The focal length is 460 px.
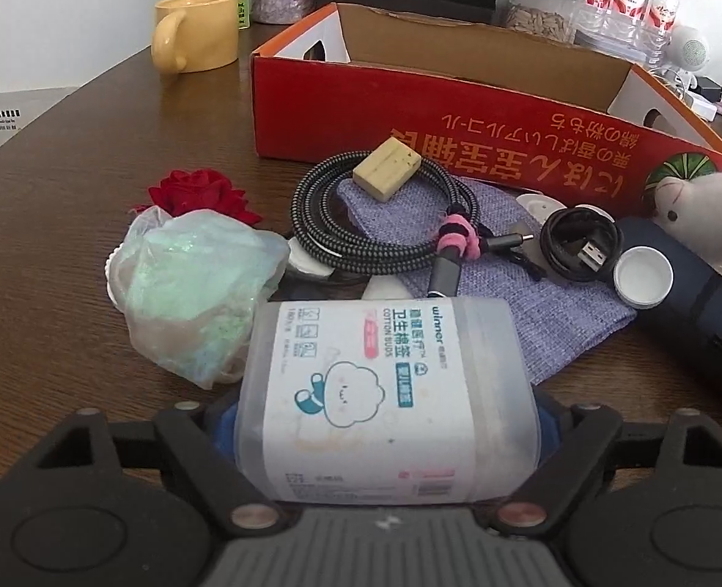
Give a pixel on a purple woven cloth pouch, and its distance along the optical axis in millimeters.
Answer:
(546,303), 190 millimeters

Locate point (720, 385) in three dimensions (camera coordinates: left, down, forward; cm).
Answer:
(-17.2, 4.7, 16.7)

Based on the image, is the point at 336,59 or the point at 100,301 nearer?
the point at 100,301

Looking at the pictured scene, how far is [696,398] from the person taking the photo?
17.2 centimetres

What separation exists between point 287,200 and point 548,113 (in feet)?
0.523

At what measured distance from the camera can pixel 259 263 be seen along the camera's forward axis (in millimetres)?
154

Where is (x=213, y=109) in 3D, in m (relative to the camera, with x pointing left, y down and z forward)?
(0.126, -0.153, 0.350)

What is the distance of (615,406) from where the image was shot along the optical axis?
171 mm

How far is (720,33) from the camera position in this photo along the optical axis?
53.3 centimetres

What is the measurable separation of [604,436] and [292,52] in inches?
12.05

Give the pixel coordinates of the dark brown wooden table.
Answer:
(57, 181)

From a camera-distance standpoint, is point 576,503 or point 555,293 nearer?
point 576,503

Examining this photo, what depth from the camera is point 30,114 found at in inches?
34.04

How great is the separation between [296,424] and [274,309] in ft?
0.135

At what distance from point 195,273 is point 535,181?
0.215 meters

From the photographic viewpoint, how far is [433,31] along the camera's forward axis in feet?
1.317

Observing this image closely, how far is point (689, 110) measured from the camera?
278mm

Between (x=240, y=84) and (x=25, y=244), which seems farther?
(x=240, y=84)

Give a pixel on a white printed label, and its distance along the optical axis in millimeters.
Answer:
(387, 395), 117 millimeters

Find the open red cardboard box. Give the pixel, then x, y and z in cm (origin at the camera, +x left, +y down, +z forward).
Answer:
[454,132], at (-5.4, -9.4, 25.3)

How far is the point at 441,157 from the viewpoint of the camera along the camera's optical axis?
0.267 meters
